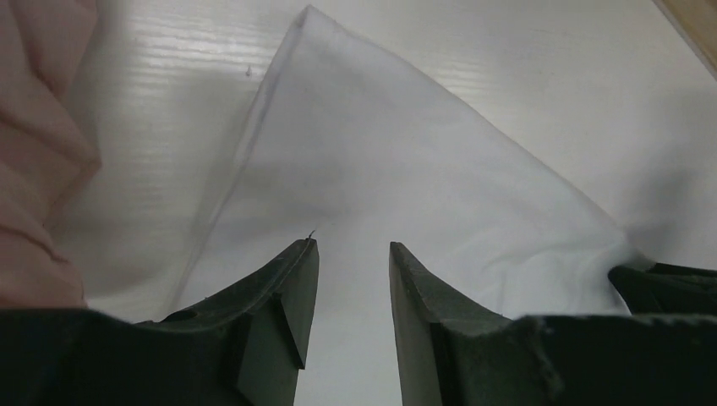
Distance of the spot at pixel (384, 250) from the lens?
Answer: 23.3 centimetres.
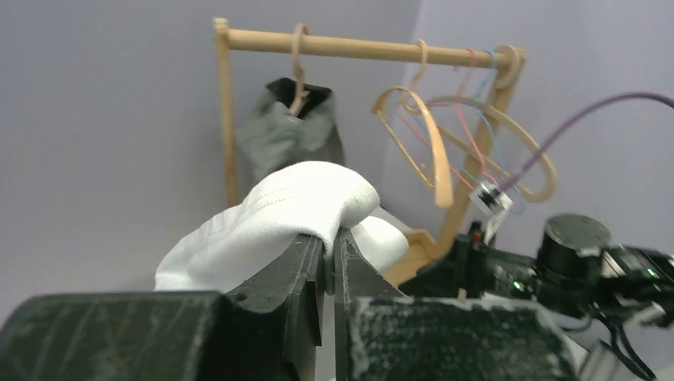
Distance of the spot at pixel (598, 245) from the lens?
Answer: 33.2 centimetres.
